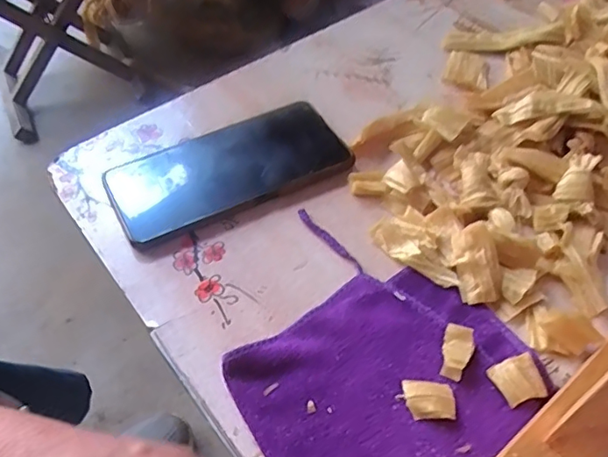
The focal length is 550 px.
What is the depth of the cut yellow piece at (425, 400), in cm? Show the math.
Edges: (403, 399), (455, 399)
Physical size parallel to the image plane: about 2.7 cm
Apparent size = 455 - 403 = 52 px
Distance = focal length * physical size / apparent size = 550 * 2.7 / 52 = 28.6 cm
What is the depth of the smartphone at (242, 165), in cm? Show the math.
Edges: (115, 214), (334, 131)
Physical size parallel to the image plane: about 16.7 cm
Apparent size = sqrt((334 - 115)^2 + (214 - 131)^2) = 234 px
Distance = focal length * physical size / apparent size = 550 * 16.7 / 234 = 39.3 cm
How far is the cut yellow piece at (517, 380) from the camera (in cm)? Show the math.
Edges: (506, 358), (528, 401)
Physical size parallel to the image plane: about 2.5 cm
Apparent size = sqrt((528 - 506)^2 + (401 - 358)^2) = 48 px
Distance = focal length * physical size / apparent size = 550 * 2.5 / 48 = 28.6 cm
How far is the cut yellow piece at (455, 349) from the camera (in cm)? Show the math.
Edges: (463, 325), (451, 381)
Physical size parallel to the image plane: about 3.1 cm
Apparent size = sqrt((463 - 451)^2 + (381 - 325)^2) = 57 px
Distance = focal length * physical size / apparent size = 550 * 3.1 / 57 = 29.9 cm
